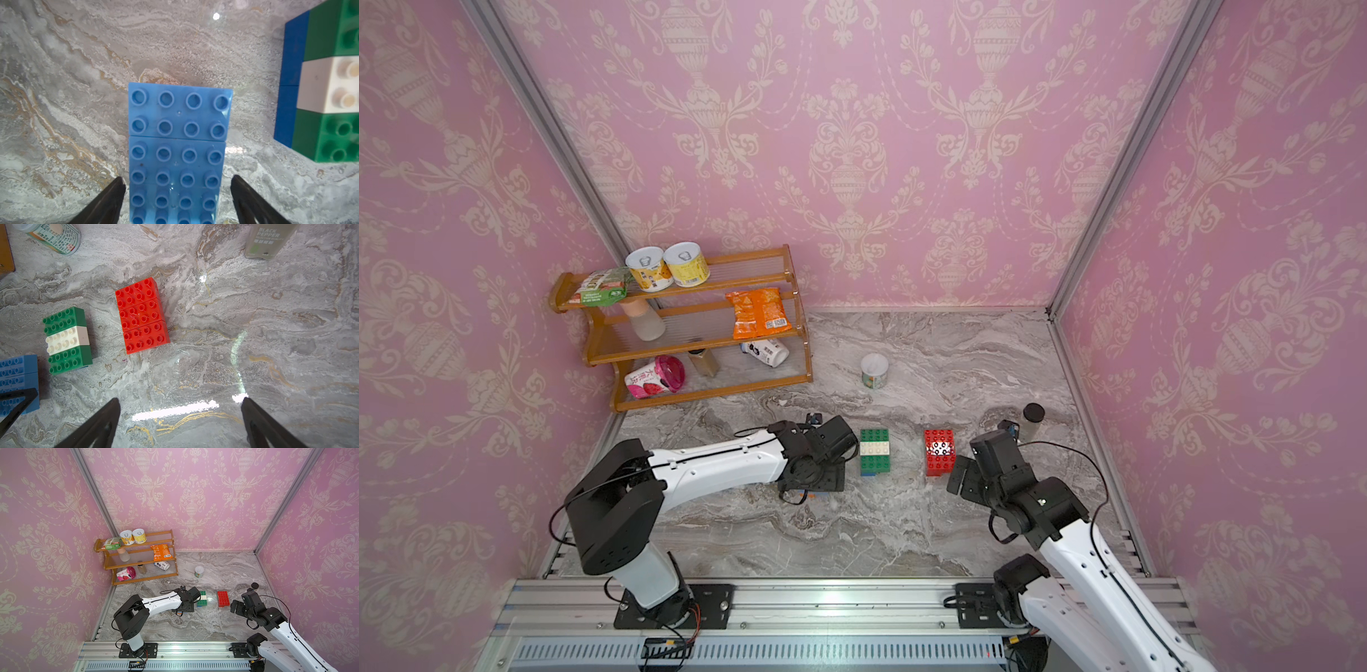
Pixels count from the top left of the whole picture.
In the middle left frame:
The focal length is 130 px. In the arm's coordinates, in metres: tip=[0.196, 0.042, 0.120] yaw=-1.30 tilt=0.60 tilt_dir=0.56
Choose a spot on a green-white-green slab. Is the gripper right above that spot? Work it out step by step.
Green-white-green slab: pixel (67, 340)
Where the gripper would land: (193, 375)
Gap right in the picture ≈ -0.207 m
Gap up in the picture ≈ 0.051 m
Picture right, in the arm's axes = (cos(yaw), sin(yaw)) = (cos(-1.30), sin(-1.30)) = (0.267, -0.964)
Picture up, in the arm's axes = (-sin(yaw), cos(yaw)) = (0.964, 0.267)
Move = gap right * picture right + gap up * picture up = -0.207 * (0.267, -0.964) + 0.051 * (0.964, 0.267) = (-0.006, 0.213) m
Goal = tip + move = (0.196, 0.042) + (-0.006, 0.213) = (0.190, 0.255) m
Distance to move = sqrt((-0.006)^2 + 0.213^2) = 0.213 m
Lined up (within 0.02 m)? 0.213 >= 0.02, so no
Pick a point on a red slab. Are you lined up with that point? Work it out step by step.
Red slab: pixel (142, 315)
Where the gripper would land: (193, 375)
Gap right in the picture ≈ -0.072 m
Gap up in the picture ≈ 0.086 m
Picture right, in the arm's axes = (cos(yaw), sin(yaw)) = (cos(-1.30), sin(-1.30)) = (0.267, -0.964)
Picture up, in the arm's axes = (-sin(yaw), cos(yaw)) = (0.964, 0.267)
Move = gap right * picture right + gap up * picture up = -0.072 * (0.267, -0.964) + 0.086 * (0.964, 0.267) = (0.064, 0.092) m
Goal = tip + move = (0.196, 0.042) + (0.064, 0.092) = (0.260, 0.134) m
Distance to move = sqrt(0.064^2 + 0.092^2) = 0.112 m
Lined up (within 0.02 m)? 0.112 >= 0.02, so no
